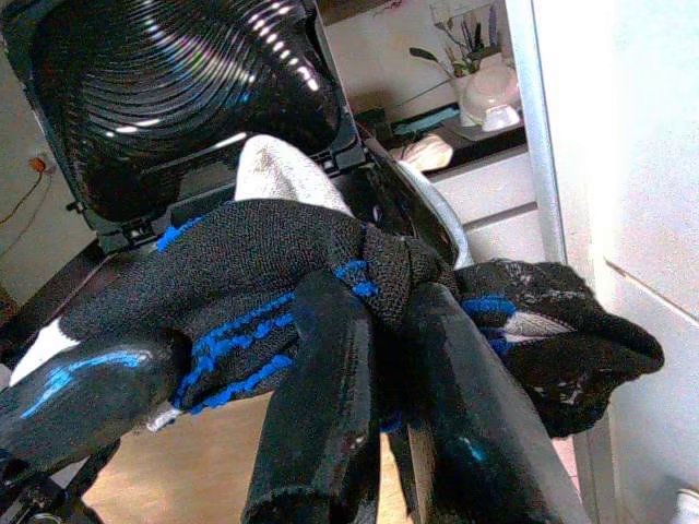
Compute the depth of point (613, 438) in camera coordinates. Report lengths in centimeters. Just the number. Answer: 38.0
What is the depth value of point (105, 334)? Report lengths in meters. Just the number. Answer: 0.111
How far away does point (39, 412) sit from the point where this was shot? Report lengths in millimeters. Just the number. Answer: 110
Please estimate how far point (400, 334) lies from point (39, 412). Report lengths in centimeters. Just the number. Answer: 9.4
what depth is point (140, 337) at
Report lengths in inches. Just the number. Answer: 4.3
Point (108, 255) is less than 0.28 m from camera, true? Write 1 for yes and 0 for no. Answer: 0
